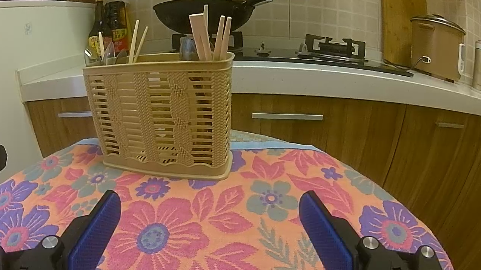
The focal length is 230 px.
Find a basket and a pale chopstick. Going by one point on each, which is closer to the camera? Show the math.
Basket: at (161, 111), depth ≈ 25.3 cm
Pale chopstick: at (222, 21), depth ≈ 19.3 cm
Depths: 19.3 < 25.3
Closer: pale chopstick
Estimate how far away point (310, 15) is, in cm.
83.8
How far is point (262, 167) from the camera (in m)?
0.30
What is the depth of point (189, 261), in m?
0.18
